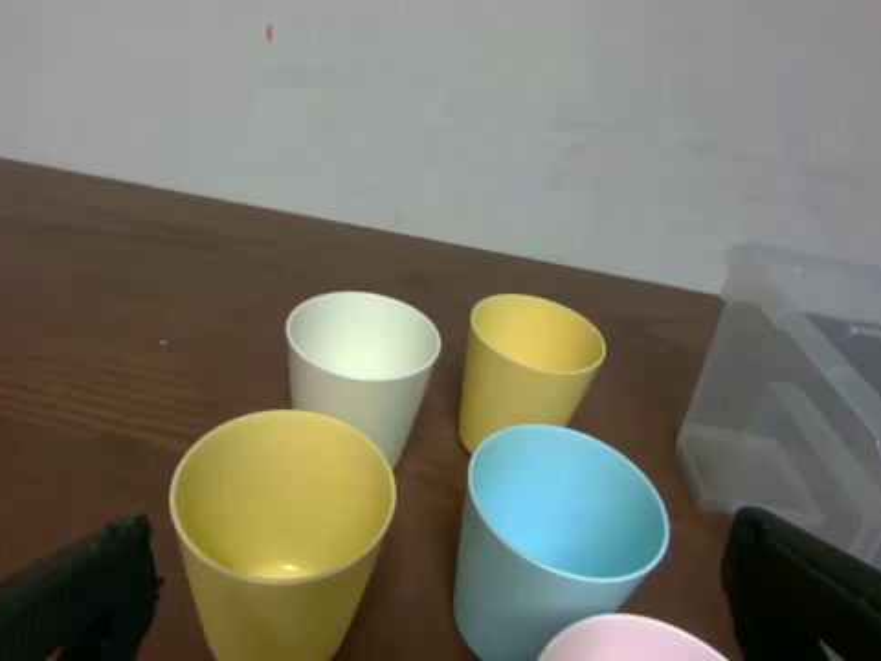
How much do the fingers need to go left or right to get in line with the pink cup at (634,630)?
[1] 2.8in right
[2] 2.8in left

1

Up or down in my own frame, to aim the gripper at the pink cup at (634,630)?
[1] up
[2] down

2

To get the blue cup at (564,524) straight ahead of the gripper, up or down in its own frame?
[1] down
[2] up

1

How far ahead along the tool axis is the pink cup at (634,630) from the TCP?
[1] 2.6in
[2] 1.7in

1

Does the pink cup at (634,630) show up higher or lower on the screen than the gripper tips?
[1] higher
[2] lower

2

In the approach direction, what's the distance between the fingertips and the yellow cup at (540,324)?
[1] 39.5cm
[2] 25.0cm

2

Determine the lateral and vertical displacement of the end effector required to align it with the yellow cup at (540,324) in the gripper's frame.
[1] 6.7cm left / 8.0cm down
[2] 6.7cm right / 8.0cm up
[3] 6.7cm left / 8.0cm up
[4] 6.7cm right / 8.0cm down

4

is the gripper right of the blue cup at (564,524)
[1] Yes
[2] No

2

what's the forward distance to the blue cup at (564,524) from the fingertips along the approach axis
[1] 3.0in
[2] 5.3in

2

